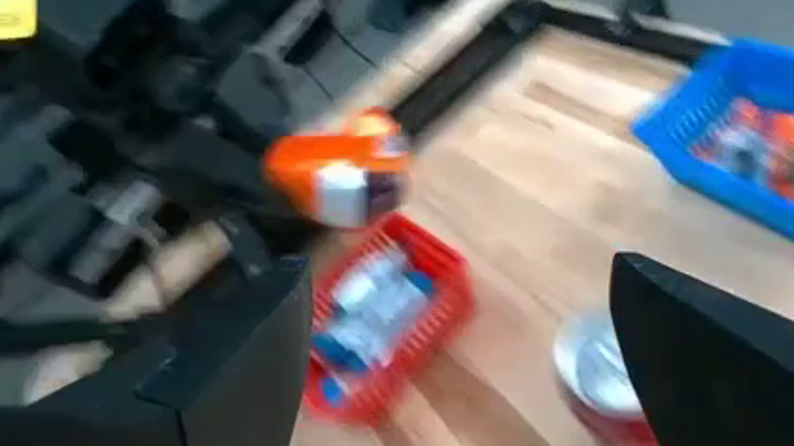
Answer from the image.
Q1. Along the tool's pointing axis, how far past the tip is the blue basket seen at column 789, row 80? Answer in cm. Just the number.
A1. 33.7

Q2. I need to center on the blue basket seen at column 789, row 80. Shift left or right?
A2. right

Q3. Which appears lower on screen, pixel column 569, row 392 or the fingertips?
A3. pixel column 569, row 392

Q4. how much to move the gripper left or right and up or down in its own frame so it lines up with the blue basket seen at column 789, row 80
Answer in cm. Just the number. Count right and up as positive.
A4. 25.7, -3.5

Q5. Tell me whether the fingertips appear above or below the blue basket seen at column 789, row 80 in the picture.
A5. below

